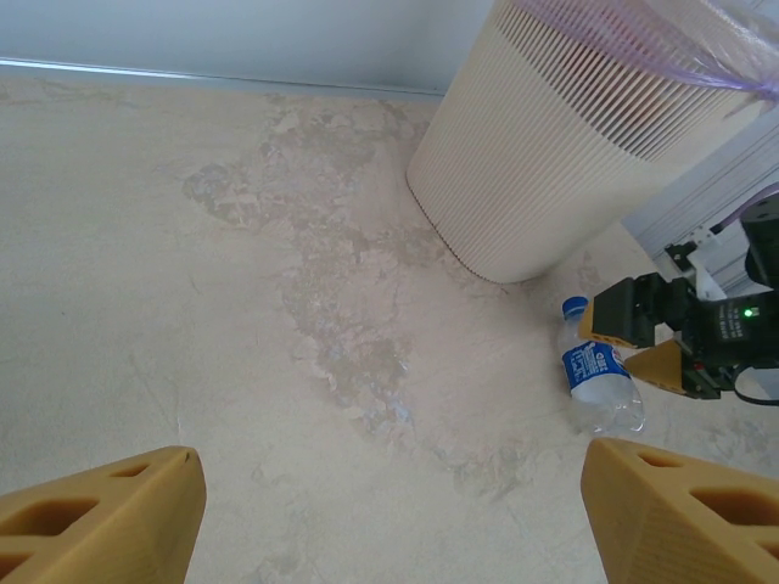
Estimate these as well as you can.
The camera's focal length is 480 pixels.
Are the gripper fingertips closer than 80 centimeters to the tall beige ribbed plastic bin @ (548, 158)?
yes
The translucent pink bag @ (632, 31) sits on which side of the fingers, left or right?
Hmm, right.
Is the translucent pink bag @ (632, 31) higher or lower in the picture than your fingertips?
In the picture, the translucent pink bag @ (632, 31) appears higher than the fingertips.
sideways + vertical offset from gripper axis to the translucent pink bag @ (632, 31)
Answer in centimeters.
It's 17.0 centimeters to the right and 9.0 centimeters up in the gripper's frame.
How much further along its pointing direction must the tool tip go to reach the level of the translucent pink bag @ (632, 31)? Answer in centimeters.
Close to 30.6 centimeters.
